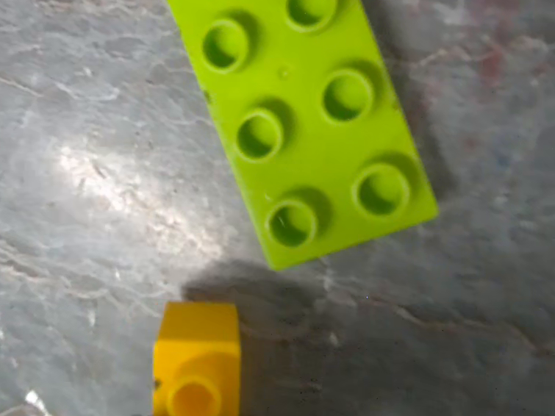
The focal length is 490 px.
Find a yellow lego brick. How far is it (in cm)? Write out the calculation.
Location: (196, 346)
Endpoints: (152, 413), (238, 415)
Size in pixels = √((238 - 152)² + (415 - 413)²) = 86 px
Real size ≈ 1.5 cm
Distance = focal length × real size / size in pixels = 490 × 1.5 / 86 = 8.5 cm
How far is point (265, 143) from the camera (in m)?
0.087
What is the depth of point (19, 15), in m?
0.110
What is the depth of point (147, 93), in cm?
10.3
